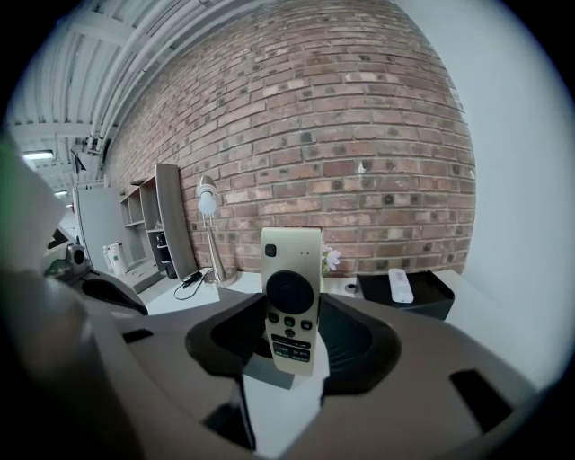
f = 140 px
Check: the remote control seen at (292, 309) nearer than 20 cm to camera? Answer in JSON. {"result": true}
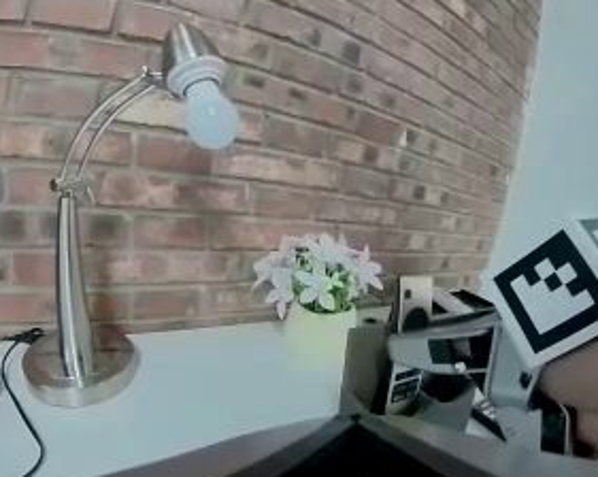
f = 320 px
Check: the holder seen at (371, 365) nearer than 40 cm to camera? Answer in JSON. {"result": true}
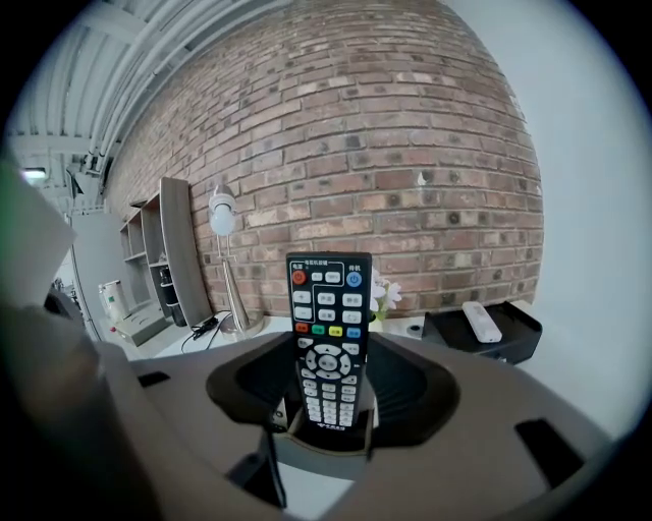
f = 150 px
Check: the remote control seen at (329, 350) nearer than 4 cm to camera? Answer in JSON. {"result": false}
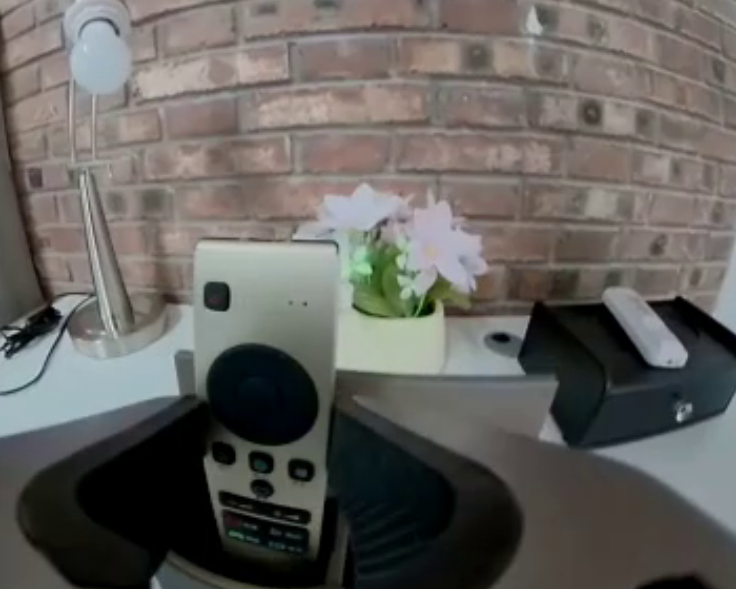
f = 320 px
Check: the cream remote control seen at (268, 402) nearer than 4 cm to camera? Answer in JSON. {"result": false}
